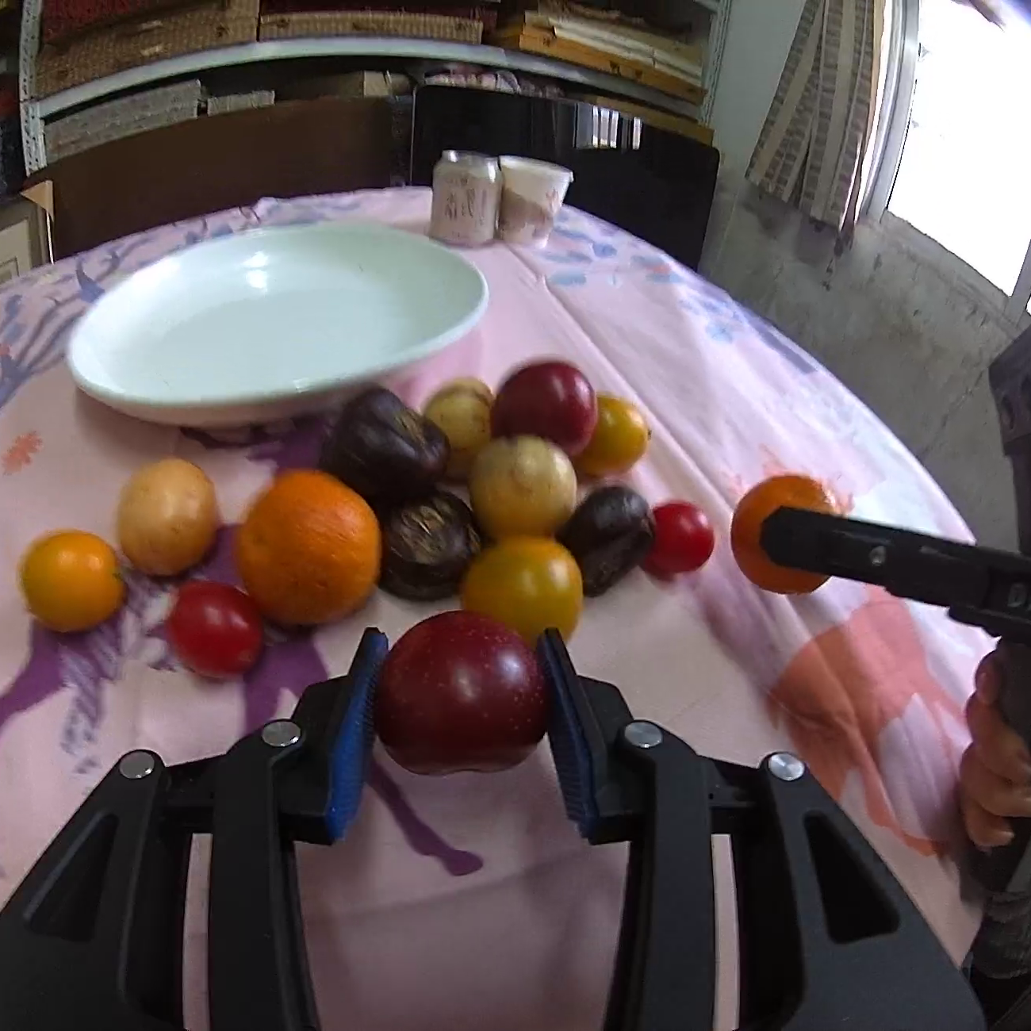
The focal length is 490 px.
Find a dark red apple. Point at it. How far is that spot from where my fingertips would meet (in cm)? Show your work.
Where the fingertips would meet: at (459, 650), depth ≈ 13.1 cm
Dark red apple: at (461, 691), depth ≈ 9.0 cm
Ahead = object depth − fingertip depth = 9.0 − 13.1 = -4.1 cm
Right of the fingertips ≈ 0.1 cm
Down from the fingertips ≈ -0.2 cm
Total distance = √(ahead² + right² + down²) = √((-4.1)² + 0.1² + (-0.2)²) = 4.1 cm
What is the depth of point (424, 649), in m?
0.10
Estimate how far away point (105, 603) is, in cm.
13.4
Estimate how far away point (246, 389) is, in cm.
22.4
